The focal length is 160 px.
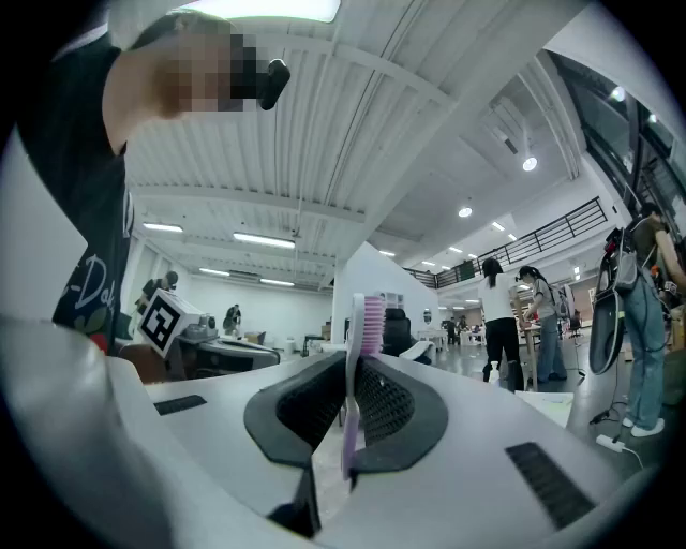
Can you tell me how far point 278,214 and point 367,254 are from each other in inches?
105.94

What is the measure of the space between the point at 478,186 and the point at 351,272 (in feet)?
18.92

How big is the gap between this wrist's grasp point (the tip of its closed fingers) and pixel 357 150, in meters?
1.93

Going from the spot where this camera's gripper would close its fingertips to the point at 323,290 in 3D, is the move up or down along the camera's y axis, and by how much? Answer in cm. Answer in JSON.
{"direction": "down", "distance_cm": 64.0}

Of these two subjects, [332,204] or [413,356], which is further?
[332,204]

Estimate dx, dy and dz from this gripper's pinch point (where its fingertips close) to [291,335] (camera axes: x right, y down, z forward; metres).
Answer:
(-2.178, 2.294, 5.560)

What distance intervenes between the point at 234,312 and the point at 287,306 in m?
1.94

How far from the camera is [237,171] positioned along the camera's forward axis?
63.93 inches

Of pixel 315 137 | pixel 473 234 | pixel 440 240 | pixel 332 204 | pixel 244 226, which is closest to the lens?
pixel 315 137

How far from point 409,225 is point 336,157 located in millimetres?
6478

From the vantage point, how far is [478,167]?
3.93m

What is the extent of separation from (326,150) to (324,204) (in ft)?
2.85

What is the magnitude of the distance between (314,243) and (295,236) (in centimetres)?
98.1

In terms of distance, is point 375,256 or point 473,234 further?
point 473,234

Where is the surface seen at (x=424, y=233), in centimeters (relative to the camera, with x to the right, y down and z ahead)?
(391.9, -204.6, 778.2)

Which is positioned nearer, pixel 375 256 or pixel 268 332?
pixel 375 256

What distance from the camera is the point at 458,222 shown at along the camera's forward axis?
6323 mm

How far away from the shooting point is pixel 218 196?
1.84 meters

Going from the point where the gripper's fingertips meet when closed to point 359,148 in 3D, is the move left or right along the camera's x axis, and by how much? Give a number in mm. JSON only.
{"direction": "right", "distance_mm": 117}

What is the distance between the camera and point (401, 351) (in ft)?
6.71

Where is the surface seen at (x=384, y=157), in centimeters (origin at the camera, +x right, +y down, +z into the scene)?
(38.6, -127.2, 153.4)

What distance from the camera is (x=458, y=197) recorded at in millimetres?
5285

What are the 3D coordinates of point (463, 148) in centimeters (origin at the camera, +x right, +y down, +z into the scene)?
(340.3, -370.1, 348.7)

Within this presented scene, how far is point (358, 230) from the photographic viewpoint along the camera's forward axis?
8.650ft

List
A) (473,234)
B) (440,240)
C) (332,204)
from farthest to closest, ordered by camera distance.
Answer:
1. (440,240)
2. (473,234)
3. (332,204)

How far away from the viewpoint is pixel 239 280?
5.46m

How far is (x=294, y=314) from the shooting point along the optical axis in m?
5.89
